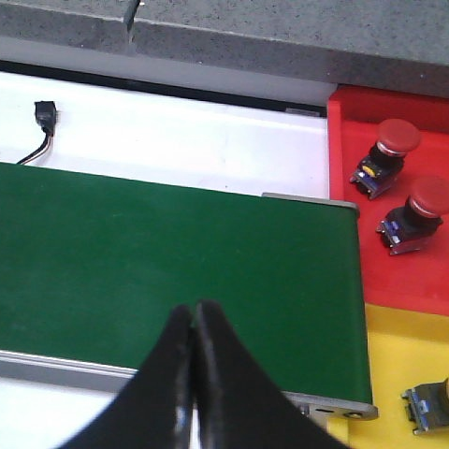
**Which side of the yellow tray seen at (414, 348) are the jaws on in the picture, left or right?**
Left

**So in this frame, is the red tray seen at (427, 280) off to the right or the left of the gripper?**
Right

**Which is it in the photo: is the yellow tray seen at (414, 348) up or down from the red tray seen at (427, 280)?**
Down

